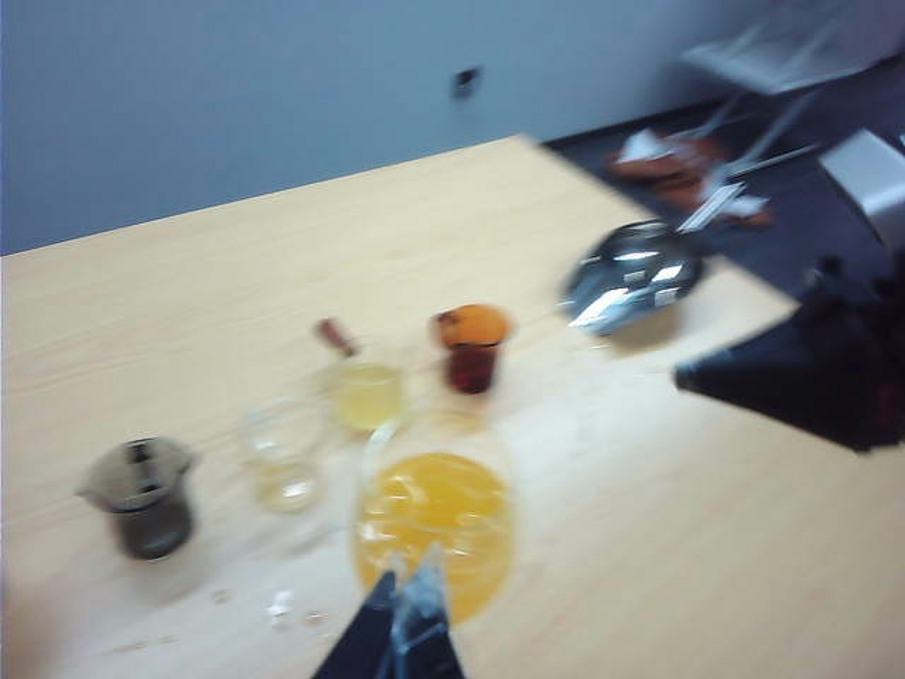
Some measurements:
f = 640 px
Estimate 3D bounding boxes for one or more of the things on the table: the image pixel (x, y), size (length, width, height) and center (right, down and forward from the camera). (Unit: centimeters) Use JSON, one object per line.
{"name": "dark liquid cup", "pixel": [156, 531], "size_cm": [4.3, 1.2, 5.6], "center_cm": [-19.2, 12.4, 42.3]}
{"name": "small glass cup", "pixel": [368, 393], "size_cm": [10.9, 5.7, 4.2], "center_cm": [-7.3, 2.5, 56.3]}
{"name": "dark liquid cup", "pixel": [470, 368], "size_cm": [4.2, 1.2, 5.4], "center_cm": [1.5, 2.7, 56.4]}
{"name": "small glass cup", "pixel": [473, 335], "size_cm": [5.9, 5.7, 6.2], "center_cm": [1.6, 1.2, 57.5]}

